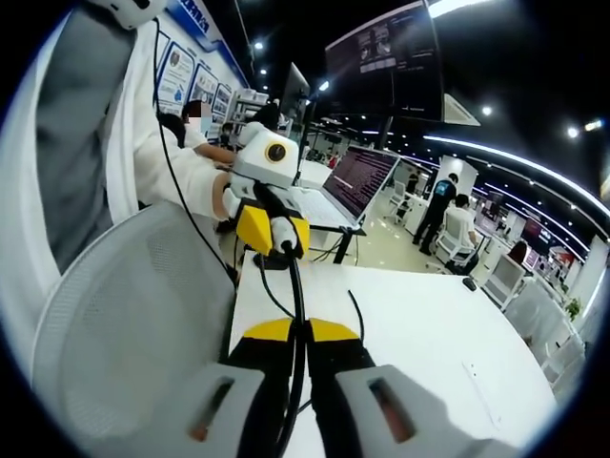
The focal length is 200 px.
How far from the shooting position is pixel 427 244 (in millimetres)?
2981

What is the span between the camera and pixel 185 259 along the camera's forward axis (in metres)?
0.269

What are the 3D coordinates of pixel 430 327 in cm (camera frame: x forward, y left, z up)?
(45.0, -36.3, -28.0)

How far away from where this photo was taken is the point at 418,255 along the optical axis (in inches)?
112.90

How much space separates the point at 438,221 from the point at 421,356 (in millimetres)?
3173

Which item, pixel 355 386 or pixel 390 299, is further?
pixel 390 299

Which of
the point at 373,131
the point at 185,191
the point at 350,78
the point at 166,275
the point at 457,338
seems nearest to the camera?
the point at 166,275

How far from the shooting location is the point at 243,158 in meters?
0.215

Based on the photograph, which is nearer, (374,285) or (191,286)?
(191,286)

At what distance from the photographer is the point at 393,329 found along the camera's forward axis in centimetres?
42.8

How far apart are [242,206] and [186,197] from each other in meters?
0.154

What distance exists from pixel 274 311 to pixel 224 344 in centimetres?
13.6

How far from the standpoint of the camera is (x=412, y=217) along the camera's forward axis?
3.714m

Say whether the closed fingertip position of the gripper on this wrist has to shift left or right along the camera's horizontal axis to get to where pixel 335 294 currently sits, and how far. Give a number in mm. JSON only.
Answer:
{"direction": "right", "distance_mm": 78}

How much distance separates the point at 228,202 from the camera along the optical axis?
0.193m

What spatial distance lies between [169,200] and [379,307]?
0.544 m

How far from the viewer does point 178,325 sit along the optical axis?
215 millimetres

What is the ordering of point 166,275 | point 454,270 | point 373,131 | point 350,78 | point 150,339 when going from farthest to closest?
1. point 373,131
2. point 454,270
3. point 350,78
4. point 166,275
5. point 150,339

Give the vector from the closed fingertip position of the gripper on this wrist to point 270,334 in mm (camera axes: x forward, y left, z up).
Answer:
(-39, 21, 12)

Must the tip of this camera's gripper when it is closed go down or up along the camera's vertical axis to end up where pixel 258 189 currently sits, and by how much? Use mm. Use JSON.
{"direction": "up", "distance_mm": 110}

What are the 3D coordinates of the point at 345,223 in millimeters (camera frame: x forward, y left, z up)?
(572, -117, 21)

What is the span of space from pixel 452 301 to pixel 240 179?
82.1cm

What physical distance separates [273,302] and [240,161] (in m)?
0.321

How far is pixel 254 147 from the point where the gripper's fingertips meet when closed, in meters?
0.195

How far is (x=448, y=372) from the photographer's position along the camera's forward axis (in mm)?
300

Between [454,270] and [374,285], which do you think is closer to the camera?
[374,285]

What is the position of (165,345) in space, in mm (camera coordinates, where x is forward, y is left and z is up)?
(176, 175, -144)
